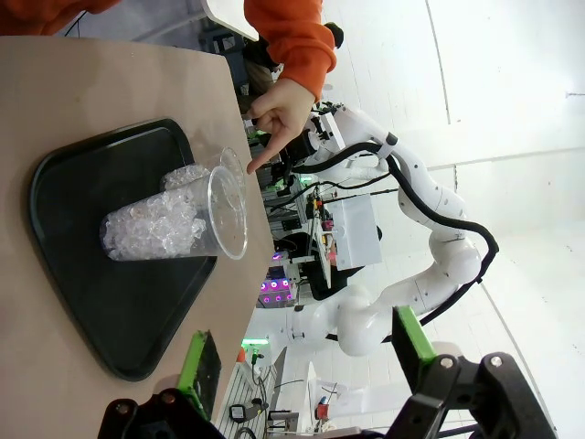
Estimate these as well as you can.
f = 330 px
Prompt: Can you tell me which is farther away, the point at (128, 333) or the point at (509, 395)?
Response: The point at (128, 333).

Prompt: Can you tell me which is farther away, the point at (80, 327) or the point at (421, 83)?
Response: The point at (421, 83).

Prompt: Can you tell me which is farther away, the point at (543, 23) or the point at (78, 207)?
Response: The point at (543, 23).

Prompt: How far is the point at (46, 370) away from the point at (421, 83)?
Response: 4160 mm.

